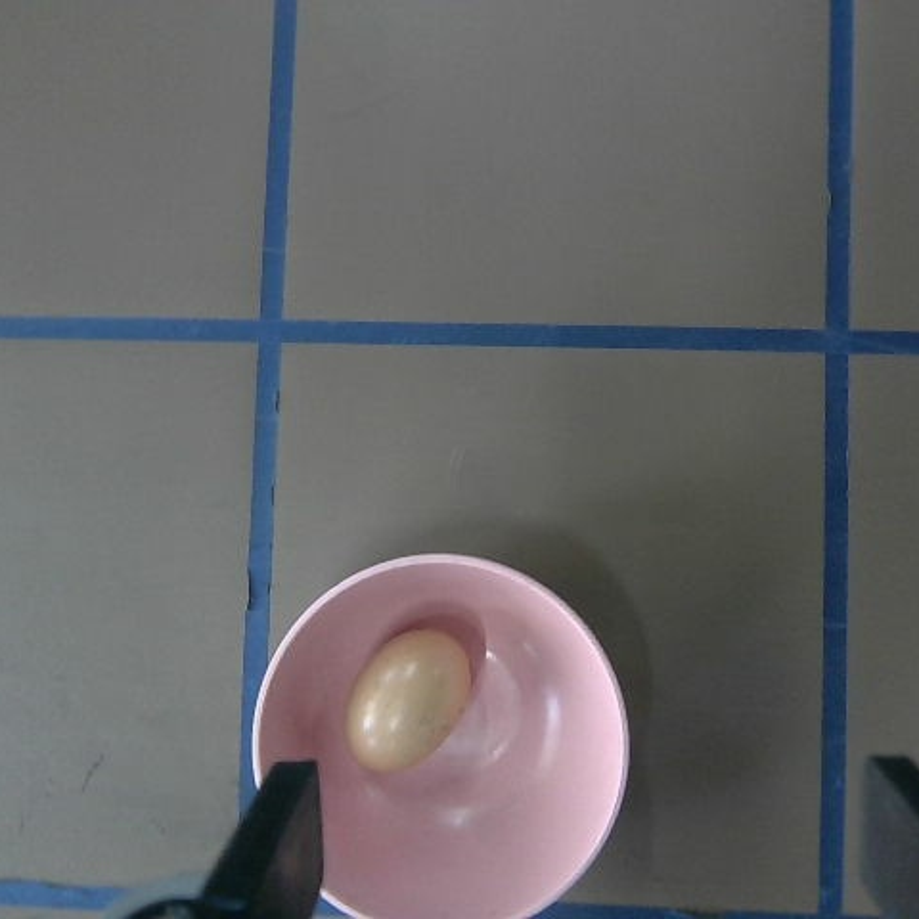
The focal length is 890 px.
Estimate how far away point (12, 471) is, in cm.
38.6
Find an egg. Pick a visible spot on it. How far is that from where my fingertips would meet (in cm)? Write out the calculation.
Where the fingertips would meet: at (585, 780), depth ≈ 16.0 cm
Egg: at (410, 690), depth ≈ 34.3 cm
Ahead = object depth − fingertip depth = 34.3 − 16.0 = 18.3 cm
Right of the fingertips ≈ -5.4 cm
Down from the fingertips ≈ 3.1 cm
Straight-line distance = √(ahead² + right² + down²) = √(18.3² + (-5.4)² + 3.1²) = 19.3 cm
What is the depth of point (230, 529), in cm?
38.0
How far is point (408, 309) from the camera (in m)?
0.380
